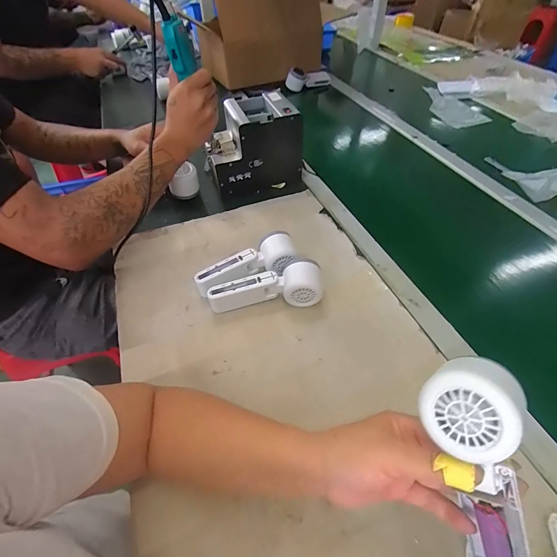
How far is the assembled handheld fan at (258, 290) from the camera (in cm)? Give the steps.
Endpoints: (208, 290), (322, 283)
Real span ≈ 16.9 cm
Span in pixels = √((322 - 208)² + (290 - 283)²) = 114 px
Focal length ≈ 320 px
Depth = focal length × real span / span in pixels = 320 × 16.9 / 114 = 47.4 cm
